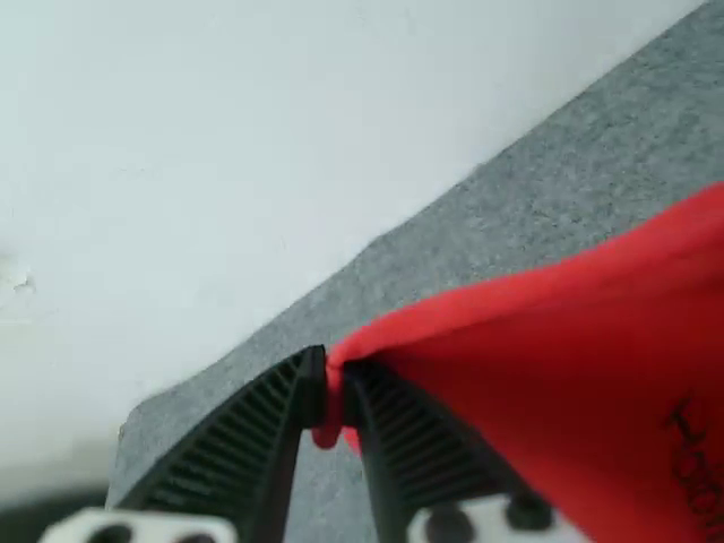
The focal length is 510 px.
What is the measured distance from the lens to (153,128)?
0.370 meters

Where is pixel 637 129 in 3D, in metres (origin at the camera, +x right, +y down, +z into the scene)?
(0.186, -0.096, 0.345)

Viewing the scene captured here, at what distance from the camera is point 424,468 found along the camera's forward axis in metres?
0.087

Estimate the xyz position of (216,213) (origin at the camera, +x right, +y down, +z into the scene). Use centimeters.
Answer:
(-12.0, -5.0, 42.7)

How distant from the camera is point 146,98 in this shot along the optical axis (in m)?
0.355

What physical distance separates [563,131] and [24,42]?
37.4 centimetres

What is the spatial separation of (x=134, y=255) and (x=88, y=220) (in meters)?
0.047

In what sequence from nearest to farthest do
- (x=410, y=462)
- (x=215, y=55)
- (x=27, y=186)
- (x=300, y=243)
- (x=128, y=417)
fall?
(x=410, y=462) < (x=215, y=55) < (x=27, y=186) < (x=300, y=243) < (x=128, y=417)

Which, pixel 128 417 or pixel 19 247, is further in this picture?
pixel 128 417

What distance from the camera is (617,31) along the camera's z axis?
1.252 ft

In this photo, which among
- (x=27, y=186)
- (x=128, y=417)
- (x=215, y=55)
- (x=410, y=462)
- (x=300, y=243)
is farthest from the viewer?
(x=128, y=417)

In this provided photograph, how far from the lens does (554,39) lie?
381mm

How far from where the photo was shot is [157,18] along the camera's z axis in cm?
32.9

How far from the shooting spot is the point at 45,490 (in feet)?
2.222

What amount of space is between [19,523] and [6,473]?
0.094 metres

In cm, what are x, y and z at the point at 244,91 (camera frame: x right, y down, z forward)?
(-8.2, -12.8, 36.2)

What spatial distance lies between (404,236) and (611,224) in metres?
0.169

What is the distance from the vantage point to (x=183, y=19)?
0.331m

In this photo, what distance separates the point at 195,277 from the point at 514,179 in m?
0.292

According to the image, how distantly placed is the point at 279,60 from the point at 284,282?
0.210 m

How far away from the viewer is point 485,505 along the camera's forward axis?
0.249 feet

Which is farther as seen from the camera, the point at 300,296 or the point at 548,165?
the point at 300,296

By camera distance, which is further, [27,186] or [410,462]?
[27,186]
